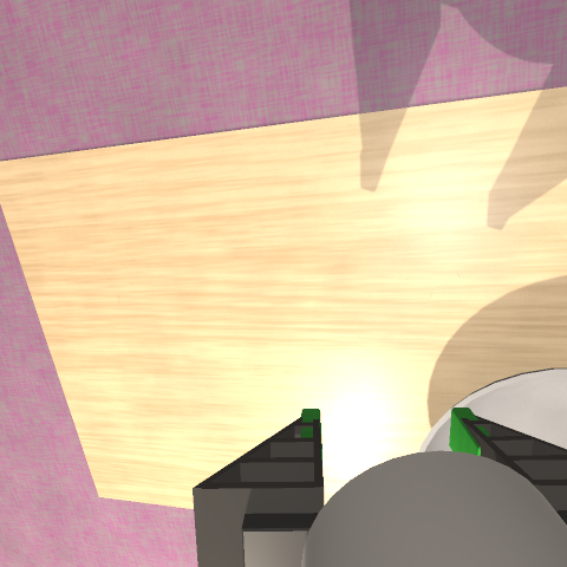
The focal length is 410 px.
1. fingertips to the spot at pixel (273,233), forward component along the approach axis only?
~3.5 inches.
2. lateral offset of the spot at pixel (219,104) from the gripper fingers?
3.1 inches to the left.
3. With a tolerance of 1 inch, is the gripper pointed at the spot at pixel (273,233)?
No.
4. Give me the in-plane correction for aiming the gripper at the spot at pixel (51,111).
7.4 inches to the left, 5.6 inches up.
